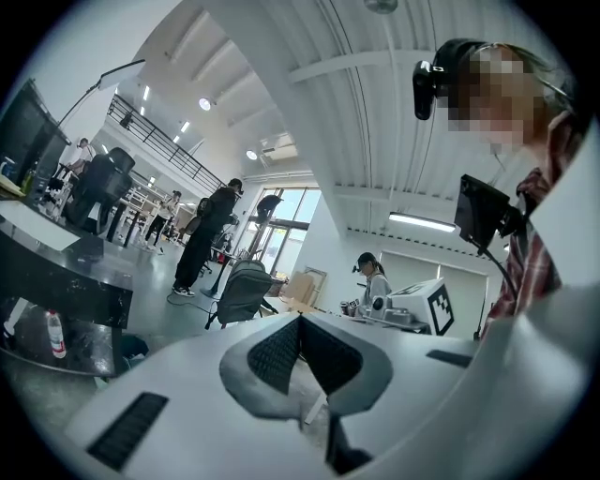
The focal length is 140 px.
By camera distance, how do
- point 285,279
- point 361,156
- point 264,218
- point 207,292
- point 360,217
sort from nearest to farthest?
point 264,218
point 361,156
point 207,292
point 360,217
point 285,279

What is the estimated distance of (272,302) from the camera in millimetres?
1409

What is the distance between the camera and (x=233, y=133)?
197.43 inches

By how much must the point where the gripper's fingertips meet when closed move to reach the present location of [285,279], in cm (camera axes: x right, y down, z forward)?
(-46.7, 128.1, 468.8)

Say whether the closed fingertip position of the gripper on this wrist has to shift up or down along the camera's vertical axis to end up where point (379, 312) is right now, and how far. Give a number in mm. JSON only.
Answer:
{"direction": "down", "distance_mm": 43}

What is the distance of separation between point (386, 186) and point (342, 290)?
2.826 metres

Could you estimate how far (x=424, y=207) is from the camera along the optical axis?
1858mm

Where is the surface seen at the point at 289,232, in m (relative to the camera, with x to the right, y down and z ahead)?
(-0.371, -0.326, 5.480)

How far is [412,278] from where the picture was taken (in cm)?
315.6

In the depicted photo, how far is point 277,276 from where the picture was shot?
5.042 meters

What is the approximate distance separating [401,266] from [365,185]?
2596mm

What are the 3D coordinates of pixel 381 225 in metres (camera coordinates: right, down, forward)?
(2.098, -0.406, 3.314)

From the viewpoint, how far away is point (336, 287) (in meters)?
3.822

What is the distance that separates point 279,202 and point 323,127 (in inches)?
53.10

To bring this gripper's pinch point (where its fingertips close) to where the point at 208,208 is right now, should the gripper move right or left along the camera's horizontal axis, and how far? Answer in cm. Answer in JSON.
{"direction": "left", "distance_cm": 115.6}

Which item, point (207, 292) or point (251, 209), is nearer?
point (207, 292)

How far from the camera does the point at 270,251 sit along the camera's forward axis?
5471 mm

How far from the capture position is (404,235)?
128.95 inches

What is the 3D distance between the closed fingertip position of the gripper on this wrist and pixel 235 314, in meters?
0.961

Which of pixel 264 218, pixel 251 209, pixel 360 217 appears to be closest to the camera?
pixel 264 218

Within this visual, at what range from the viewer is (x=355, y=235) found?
13.433 ft

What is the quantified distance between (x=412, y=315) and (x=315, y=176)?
230.8 cm

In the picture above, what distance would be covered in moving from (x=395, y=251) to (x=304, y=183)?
4358 millimetres

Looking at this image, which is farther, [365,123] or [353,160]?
[353,160]

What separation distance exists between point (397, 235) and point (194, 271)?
14.698 feet

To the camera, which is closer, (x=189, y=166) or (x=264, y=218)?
(x=264, y=218)

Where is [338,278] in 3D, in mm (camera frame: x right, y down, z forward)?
(1138, 1068, 3873)
